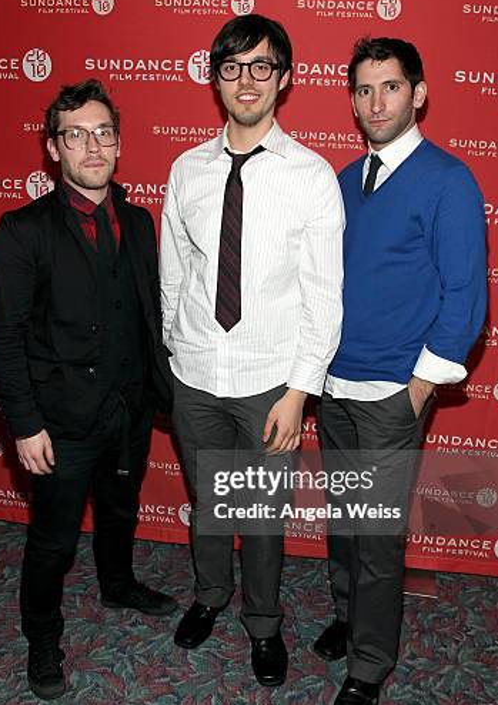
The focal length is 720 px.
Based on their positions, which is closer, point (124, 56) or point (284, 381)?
point (284, 381)

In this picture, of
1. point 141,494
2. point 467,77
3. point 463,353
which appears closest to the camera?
point 463,353

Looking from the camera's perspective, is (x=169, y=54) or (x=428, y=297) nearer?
(x=428, y=297)

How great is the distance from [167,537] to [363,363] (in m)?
1.57

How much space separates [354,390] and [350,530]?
0.58 metres

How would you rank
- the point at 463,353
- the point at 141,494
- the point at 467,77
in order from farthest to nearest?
the point at 141,494, the point at 467,77, the point at 463,353

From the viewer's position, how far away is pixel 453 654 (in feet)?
8.50

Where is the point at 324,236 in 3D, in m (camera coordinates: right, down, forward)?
(0.22, -0.34, 2.08)

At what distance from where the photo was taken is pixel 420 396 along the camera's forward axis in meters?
2.11

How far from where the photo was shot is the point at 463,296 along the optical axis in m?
1.98

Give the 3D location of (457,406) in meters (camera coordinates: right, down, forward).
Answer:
(0.86, 0.22, 2.97)

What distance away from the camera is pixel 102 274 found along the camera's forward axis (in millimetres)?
2137

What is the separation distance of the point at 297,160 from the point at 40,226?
30.4 inches

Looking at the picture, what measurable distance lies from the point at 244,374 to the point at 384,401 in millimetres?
430

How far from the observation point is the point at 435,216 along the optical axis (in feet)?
6.58

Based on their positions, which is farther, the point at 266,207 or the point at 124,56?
the point at 124,56

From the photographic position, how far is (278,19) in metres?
2.67

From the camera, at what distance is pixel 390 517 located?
216 centimetres

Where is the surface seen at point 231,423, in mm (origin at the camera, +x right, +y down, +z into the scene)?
(-56, 233, 2375)

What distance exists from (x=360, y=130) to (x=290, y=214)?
0.84m

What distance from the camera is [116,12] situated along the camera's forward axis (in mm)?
2765

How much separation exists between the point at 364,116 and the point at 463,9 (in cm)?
83

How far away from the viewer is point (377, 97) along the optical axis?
2074mm
